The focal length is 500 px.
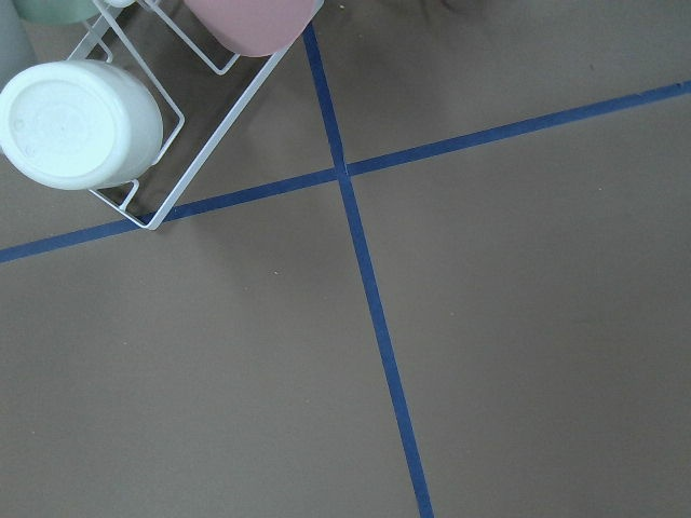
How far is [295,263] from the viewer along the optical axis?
1.254ft

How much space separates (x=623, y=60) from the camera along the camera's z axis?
38.3 centimetres

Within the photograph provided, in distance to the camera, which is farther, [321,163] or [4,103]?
[321,163]

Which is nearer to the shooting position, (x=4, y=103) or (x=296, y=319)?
(x=4, y=103)

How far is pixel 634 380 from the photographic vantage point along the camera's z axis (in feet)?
1.227

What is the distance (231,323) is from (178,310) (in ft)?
0.137

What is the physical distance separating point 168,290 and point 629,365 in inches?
13.84

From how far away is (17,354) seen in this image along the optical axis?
38.3cm

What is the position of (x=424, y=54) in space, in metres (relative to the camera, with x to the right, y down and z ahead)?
(0.061, -0.160, 0.386)

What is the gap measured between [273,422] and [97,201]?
21.7cm

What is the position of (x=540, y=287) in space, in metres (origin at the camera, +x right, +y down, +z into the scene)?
(0.146, 0.019, 0.378)

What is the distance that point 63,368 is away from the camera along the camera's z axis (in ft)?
1.254

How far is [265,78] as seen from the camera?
15.18 inches

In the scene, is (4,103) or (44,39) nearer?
(4,103)

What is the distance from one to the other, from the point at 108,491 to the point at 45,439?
0.062 meters

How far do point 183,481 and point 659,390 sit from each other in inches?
14.29

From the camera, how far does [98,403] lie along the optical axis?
38.1 cm

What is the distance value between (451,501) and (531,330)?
0.140 metres

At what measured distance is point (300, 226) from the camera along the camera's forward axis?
38.3 centimetres

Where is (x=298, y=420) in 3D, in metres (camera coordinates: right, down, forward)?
(-0.036, 0.119, 0.378)

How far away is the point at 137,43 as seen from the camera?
388 mm
